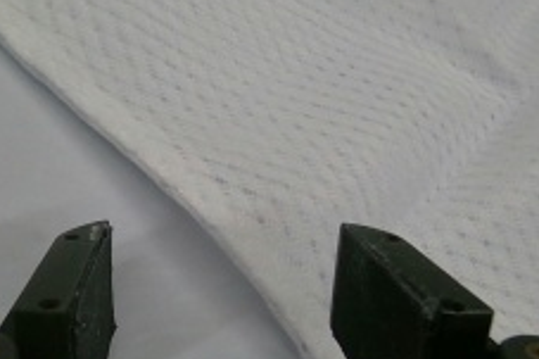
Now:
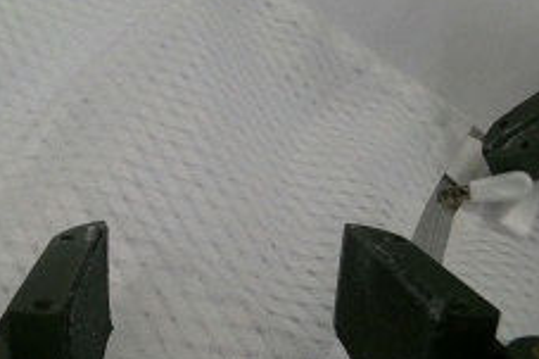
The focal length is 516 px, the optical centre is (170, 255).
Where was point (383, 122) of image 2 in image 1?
out of view
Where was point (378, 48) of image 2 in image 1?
out of view
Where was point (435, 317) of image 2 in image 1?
on the gripper
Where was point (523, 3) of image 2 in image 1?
out of view
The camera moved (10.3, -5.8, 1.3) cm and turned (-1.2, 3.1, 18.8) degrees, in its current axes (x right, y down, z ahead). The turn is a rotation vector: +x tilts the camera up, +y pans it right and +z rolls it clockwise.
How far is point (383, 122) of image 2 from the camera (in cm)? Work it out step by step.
In image 1: out of view, so can't triangulate
Estimated depth: about 20.7 cm
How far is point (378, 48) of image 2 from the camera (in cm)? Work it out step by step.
In image 1: out of view, so can't triangulate
Estimated depth: about 22.7 cm
